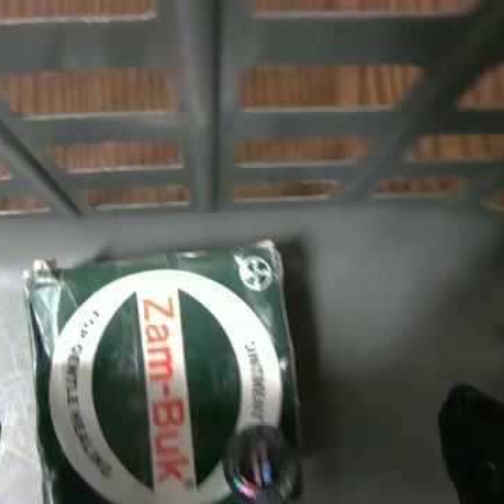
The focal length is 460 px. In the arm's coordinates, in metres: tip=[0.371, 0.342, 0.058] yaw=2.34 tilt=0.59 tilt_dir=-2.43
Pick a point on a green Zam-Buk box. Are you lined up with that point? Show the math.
Green Zam-Buk box: pixel (160, 335)
Spot straight below the gripper: (209, 405)
Offset right in the picture ≈ -0.012 m
Offset up in the picture ≈ 0.015 m
Picture right, in the arm's axes = (cos(yaw), sin(yaw)) = (cos(2.34), sin(2.34)) = (-0.696, 0.718)
Picture up, in the arm's axes = (-sin(yaw), cos(yaw)) = (-0.718, -0.696)
Move = offset right × picture right + offset up × picture up = -0.012 × (-0.696, 0.718) + 0.015 × (-0.718, -0.696) = (-0.002, -0.019) m
New position = tip + move = (0.371, 0.342) + (-0.002, -0.019) = (0.369, 0.323) m
Distance to move = √((-0.002)² + (-0.019)²) = 0.019 m
Lined up (within 0.02 m)? 0.019 < 0.02, so yes
